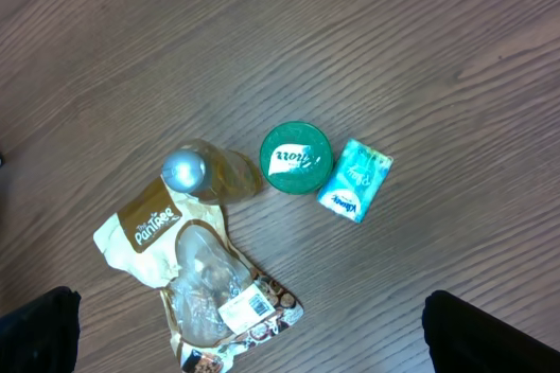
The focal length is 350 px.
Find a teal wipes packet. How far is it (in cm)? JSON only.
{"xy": [349, 191], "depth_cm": 35.1}
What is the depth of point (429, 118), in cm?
36.3
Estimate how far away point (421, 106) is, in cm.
36.5
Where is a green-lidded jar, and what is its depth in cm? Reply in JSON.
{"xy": [297, 157], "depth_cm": 29.9}
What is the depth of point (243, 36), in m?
0.40
